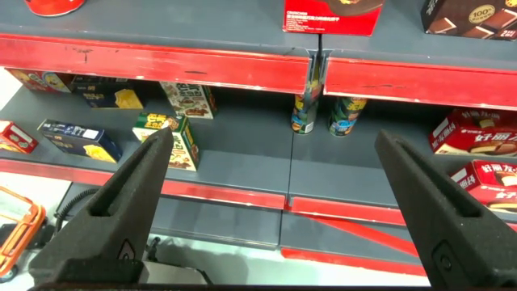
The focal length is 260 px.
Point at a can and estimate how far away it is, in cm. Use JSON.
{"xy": [349, 106], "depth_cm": 58.7}
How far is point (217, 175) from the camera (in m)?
0.626
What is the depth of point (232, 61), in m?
0.286
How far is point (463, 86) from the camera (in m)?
0.281
